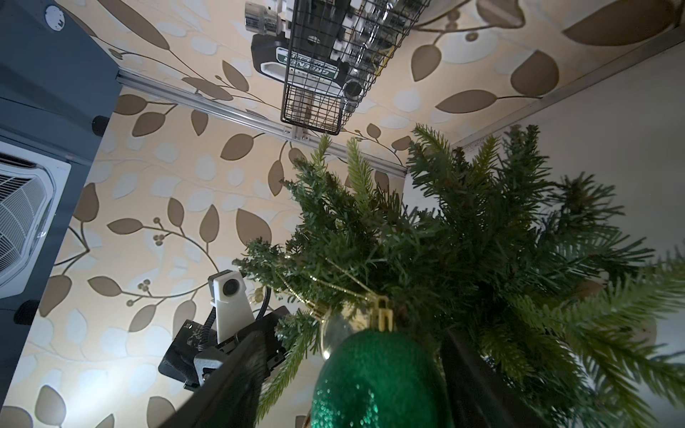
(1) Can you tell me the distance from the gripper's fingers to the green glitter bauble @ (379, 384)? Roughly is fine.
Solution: My estimate: 1 inch.
